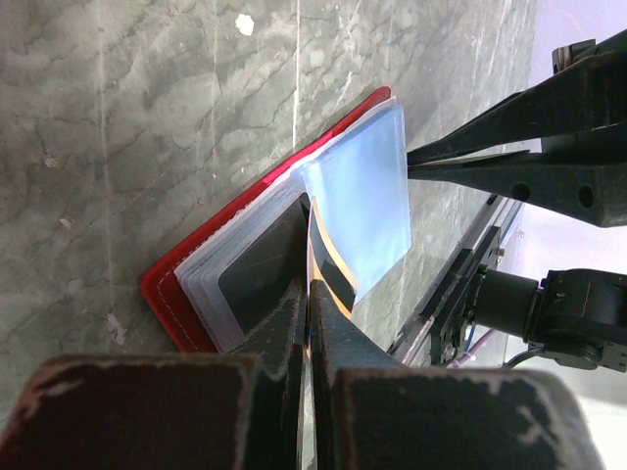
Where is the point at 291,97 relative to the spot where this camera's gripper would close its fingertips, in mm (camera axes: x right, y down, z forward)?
(-10, -74, 2)

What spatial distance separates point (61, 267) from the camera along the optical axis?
0.097 metres

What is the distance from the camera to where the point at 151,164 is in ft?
0.364

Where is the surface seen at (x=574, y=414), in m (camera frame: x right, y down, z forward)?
(0.021, 0.014, 0.031)

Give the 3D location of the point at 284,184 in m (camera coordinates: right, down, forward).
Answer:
(-0.011, -0.020, 0.148)

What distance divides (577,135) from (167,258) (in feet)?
0.506

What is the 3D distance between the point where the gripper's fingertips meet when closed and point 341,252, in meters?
0.040

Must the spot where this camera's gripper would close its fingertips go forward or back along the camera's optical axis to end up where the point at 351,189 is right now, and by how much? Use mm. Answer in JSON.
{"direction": "forward", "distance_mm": 30}

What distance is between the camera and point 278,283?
0.146 metres

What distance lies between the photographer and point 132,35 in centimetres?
10.0

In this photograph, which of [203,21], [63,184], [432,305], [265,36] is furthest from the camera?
[432,305]

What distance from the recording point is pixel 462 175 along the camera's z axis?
187mm

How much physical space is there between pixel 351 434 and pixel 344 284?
155mm

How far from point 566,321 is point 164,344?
34.8cm

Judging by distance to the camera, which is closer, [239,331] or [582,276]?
[239,331]

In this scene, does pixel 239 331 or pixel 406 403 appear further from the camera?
pixel 239 331

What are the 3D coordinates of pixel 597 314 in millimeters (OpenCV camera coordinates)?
(246, 67, 328)

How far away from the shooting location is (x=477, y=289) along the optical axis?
0.399 m

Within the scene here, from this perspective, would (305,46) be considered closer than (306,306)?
No

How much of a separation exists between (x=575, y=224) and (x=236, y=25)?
0.658 meters

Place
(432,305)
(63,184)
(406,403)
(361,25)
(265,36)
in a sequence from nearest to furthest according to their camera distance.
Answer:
(406,403) → (63,184) → (265,36) → (361,25) → (432,305)

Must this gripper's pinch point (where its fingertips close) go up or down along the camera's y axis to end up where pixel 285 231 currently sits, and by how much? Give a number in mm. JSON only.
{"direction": "up", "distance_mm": 21}

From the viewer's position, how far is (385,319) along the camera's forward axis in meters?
0.269

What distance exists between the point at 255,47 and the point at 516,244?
0.645m

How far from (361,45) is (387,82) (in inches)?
1.27

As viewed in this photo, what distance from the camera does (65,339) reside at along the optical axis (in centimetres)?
10.1

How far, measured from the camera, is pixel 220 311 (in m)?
0.129
